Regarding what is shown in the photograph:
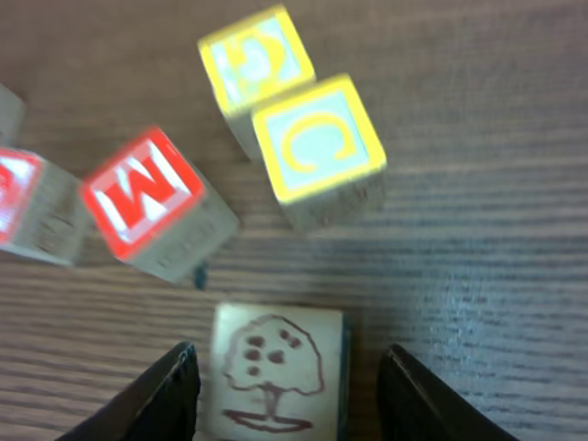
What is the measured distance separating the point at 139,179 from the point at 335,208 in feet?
0.183

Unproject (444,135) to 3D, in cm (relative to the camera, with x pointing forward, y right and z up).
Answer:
(13.0, 4.9, 2.8)

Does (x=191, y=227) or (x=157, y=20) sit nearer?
(x=191, y=227)

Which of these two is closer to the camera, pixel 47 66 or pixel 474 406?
pixel 474 406

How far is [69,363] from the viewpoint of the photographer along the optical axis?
0.423ft

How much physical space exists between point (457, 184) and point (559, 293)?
41mm

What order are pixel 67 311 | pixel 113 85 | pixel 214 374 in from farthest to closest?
1. pixel 113 85
2. pixel 67 311
3. pixel 214 374

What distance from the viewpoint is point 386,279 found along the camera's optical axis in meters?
0.119

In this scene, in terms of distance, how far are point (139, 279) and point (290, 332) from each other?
0.224 feet

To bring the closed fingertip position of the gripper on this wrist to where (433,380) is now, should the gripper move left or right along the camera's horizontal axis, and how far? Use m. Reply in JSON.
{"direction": "right", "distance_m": 0.028}

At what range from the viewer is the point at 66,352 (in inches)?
5.14

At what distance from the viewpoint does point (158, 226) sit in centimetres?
10.4

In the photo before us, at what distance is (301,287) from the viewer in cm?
12.3

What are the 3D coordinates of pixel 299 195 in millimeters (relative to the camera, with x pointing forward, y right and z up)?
(100, 1, 6)

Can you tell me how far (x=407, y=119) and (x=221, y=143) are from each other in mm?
66

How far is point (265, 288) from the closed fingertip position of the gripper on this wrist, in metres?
0.033

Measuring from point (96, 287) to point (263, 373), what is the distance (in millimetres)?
79

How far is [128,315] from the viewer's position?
5.14 inches

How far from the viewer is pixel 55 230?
129mm

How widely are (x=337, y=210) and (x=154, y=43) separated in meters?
0.115

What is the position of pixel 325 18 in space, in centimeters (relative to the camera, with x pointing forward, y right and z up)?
(15.5, 1.2, 7.9)

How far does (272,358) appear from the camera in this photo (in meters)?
0.089

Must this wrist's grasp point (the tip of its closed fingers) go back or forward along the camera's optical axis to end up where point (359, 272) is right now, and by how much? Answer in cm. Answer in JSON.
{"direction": "forward", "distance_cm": 2.6}

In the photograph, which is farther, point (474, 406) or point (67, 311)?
point (67, 311)

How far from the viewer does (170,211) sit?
0.105m

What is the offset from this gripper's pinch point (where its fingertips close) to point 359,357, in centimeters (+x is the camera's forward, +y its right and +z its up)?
(1.8, 2.1, -0.4)

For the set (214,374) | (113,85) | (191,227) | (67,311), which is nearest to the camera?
(214,374)
